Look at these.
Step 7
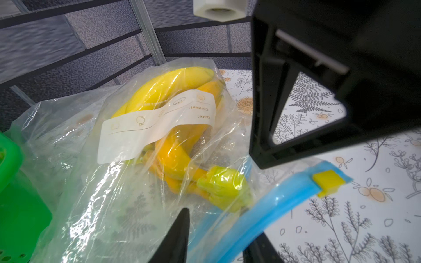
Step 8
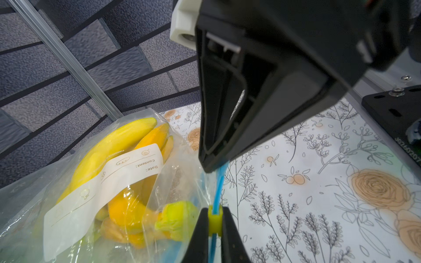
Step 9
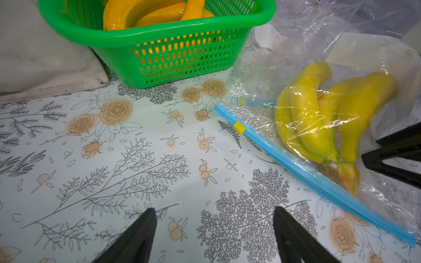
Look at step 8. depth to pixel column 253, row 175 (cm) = 20.0
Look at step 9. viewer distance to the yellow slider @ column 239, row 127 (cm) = 19.0
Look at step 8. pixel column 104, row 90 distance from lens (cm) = 58.1
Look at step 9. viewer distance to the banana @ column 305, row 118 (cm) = 17.3
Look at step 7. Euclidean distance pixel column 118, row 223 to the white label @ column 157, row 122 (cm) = 12.5
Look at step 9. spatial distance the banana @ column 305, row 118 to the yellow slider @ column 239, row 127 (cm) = 7.6
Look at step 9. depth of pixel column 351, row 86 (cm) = 18.8
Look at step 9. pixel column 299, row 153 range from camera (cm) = 17.6
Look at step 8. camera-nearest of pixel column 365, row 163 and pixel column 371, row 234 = pixel column 371, row 234
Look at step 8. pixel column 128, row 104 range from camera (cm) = 60.5
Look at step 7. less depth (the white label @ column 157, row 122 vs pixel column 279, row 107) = pixel column 279, row 107
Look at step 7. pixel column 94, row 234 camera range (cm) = 16.5
